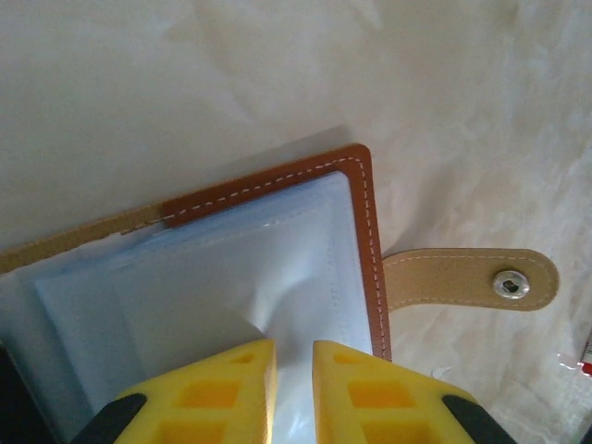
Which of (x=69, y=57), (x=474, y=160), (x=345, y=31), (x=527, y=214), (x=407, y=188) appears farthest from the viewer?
(x=527, y=214)

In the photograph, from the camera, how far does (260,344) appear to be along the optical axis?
8.6 centimetres

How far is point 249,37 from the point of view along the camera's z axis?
3.26 inches

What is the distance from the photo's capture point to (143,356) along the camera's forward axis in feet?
0.246

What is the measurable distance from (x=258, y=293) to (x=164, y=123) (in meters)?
0.044

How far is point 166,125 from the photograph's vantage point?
7.5 centimetres

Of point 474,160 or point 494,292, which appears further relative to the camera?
point 474,160

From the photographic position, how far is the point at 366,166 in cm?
10.5

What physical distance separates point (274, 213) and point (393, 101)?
0.190 ft

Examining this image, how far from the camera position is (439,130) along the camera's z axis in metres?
0.131

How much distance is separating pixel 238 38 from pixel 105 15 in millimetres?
27

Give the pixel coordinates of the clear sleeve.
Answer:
[213, 278]

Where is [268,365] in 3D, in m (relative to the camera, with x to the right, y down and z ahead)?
(-0.005, 0.031, 0.079)

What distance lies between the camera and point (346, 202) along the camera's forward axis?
9.9 centimetres

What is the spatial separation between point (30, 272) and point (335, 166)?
0.237 ft

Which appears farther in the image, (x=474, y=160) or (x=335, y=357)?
(x=474, y=160)

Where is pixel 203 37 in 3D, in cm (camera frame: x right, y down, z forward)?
(-1.8, -4.0, 7.7)

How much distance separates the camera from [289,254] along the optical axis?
9.1 centimetres
